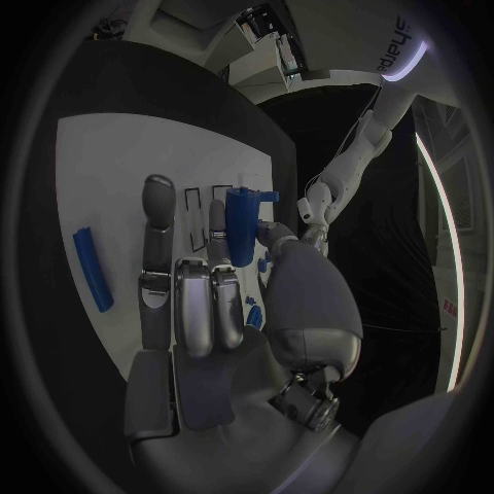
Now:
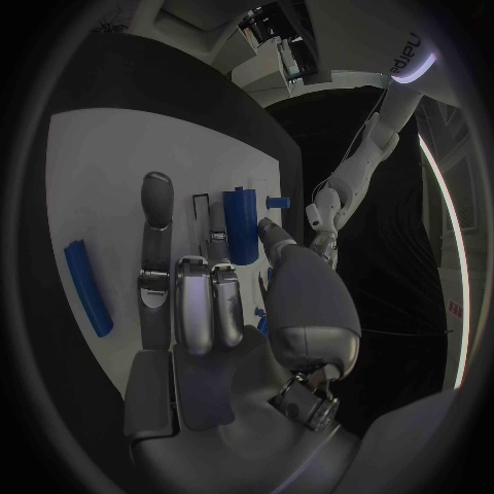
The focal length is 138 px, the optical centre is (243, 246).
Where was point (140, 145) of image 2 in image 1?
[139, 146]
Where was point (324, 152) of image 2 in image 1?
[320, 148]
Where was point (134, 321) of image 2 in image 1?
[133, 301]
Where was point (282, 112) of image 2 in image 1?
[279, 108]
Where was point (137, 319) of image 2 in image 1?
[136, 300]
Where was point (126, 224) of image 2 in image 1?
[127, 215]
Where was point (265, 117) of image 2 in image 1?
[257, 115]
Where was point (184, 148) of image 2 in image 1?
[179, 147]
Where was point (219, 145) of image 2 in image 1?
[211, 143]
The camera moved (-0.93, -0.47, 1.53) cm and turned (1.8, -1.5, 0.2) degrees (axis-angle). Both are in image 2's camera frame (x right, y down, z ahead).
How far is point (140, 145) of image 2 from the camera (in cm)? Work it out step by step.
Same point in image 1: (139, 146)
Lens distortion: too large to triangulate
Estimated depth ≈ 8.2 cm
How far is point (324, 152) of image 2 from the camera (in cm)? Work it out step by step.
Same point in image 1: (320, 148)
Lens distortion: too large to triangulate
Estimated depth ≈ 98.6 cm
